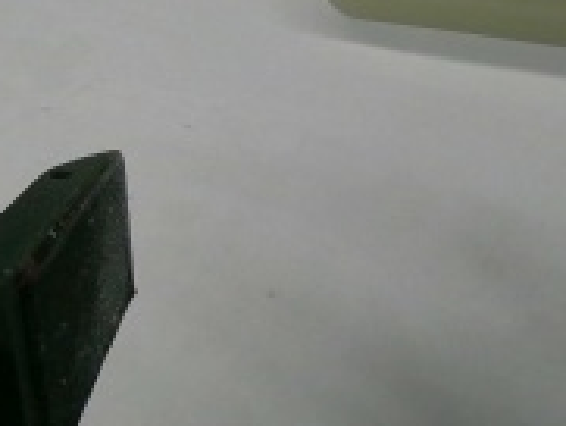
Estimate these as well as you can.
> Pixel column 558, row 264 is how far from the camera?
A) 222 mm
B) 146 mm
B)
> Ranking pixel column 173, row 214 and pixel column 336, row 408 by distance from the camera, which comes out farther?
A) pixel column 336, row 408
B) pixel column 173, row 214
B)
> Depth-wise, how much farther is pixel column 251, row 114 than pixel column 458, row 333?
A) 27 mm
B) 50 mm
B)
> If I'm looking through this camera, how far away is pixel column 470, row 205?
A) 79 mm
B) 650 mm
C) 322 mm
D) 160 mm
D)
> Check whether the distance from the camera to pixel column 354, row 270 is below 80 mm.
A) No
B) Yes
A)
> If I drew a straight line from pixel column 251, row 114 to pixel column 558, row 264, how long would it be?
A) 92 mm
B) 47 mm
A)
